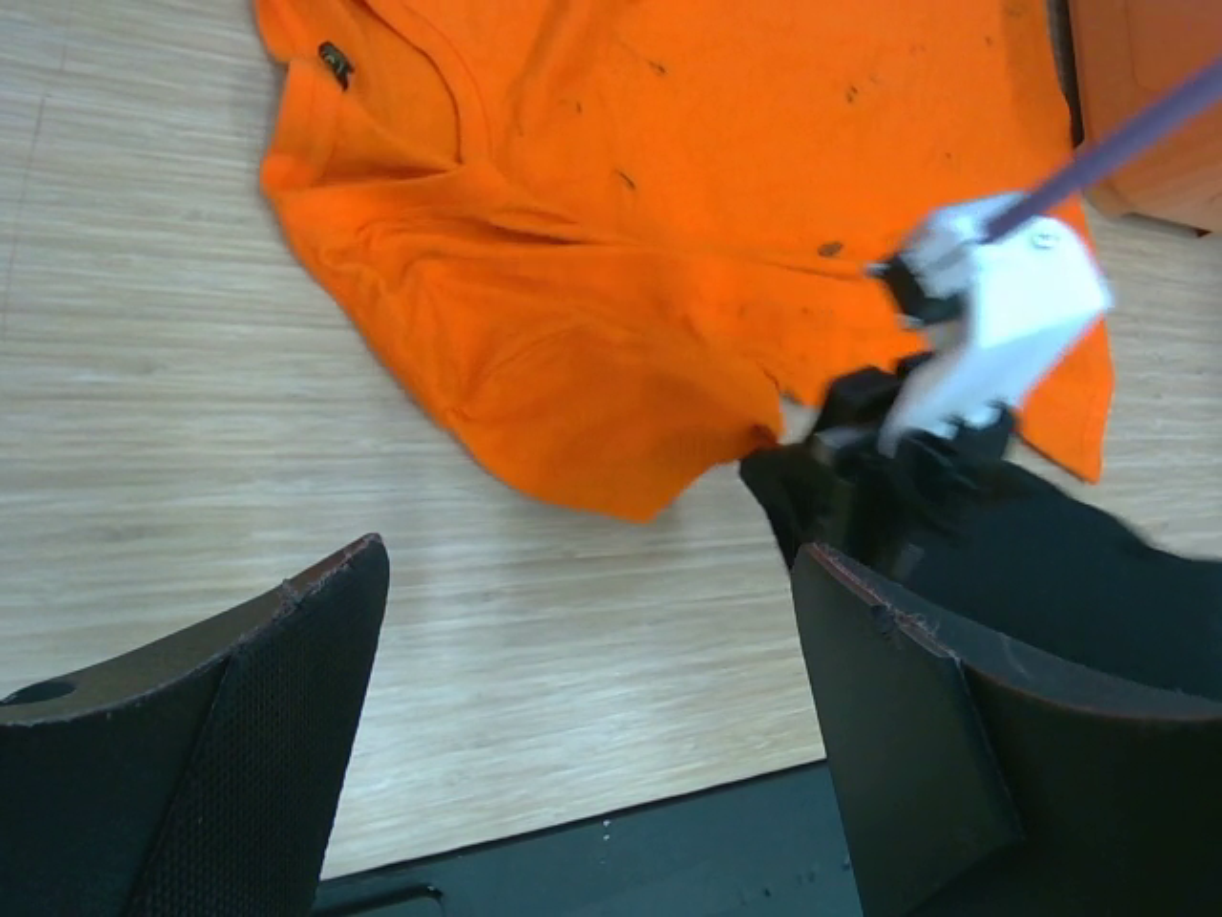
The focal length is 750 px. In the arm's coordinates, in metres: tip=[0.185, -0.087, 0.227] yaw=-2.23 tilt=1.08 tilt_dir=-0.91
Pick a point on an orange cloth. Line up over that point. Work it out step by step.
Orange cloth: pixel (596, 220)
Going straight down, the gripper lands at: (403, 565)
Gap right in the picture ≈ 0.094 m
Gap up in the picture ≈ 0.186 m
Picture right, in the arm's axes = (cos(yaw), sin(yaw)) = (cos(-2.23), sin(-2.23)) = (-0.612, -0.790)
Picture up, in the arm's axes = (-sin(yaw), cos(yaw)) = (0.790, -0.612)
Move = gap right × picture right + gap up × picture up = 0.094 × (-0.612, -0.790) + 0.186 × (0.790, -0.612) = (0.089, -0.188) m
Goal = tip + move = (0.185, -0.087) + (0.089, -0.188) = (0.274, -0.275) m
Length of the move = √(0.089² + (-0.188)²) = 0.208 m
Already lined up (within 0.02 m)? 0.208 ≥ 0.02, so no
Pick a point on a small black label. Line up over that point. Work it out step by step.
Small black label: pixel (329, 52)
Going straight down, the gripper lands at: (403, 565)
Gap right in the picture ≈ -0.046 m
Gap up in the picture ≈ 0.238 m
Picture right, in the arm's axes = (cos(yaw), sin(yaw)) = (cos(-2.23), sin(-2.23)) = (-0.612, -0.790)
Picture up, in the arm's axes = (-sin(yaw), cos(yaw)) = (0.790, -0.612)
Move = gap right × picture right + gap up × picture up = -0.046 × (-0.612, -0.790) + 0.238 × (0.790, -0.612) = (0.216, -0.109) m
Goal = tip + move = (0.185, -0.087) + (0.216, -0.109) = (0.401, -0.196) m
Length of the move = √(0.216² + (-0.109)²) = 0.242 m
Already lined up (within 0.02 m)? 0.242 ≥ 0.02, so no
